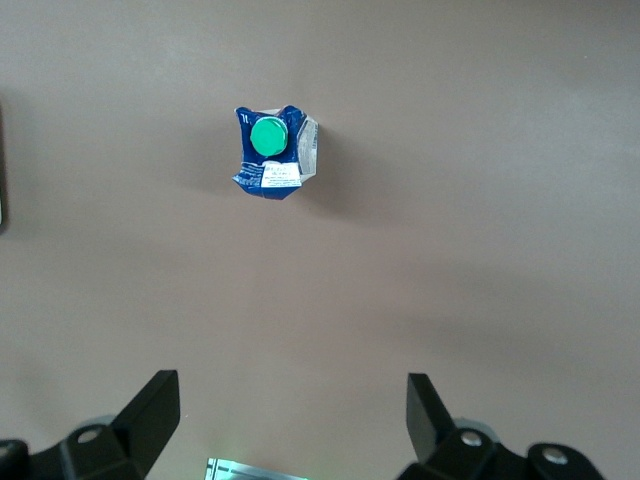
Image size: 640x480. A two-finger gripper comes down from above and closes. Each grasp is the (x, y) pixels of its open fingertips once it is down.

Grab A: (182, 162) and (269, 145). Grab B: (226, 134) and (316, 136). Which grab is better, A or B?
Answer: B

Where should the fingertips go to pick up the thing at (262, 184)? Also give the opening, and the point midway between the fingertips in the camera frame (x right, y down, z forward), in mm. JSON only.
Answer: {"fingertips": [[232, 144], [315, 152]], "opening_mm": 79, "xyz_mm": [-46, -87, 361]}

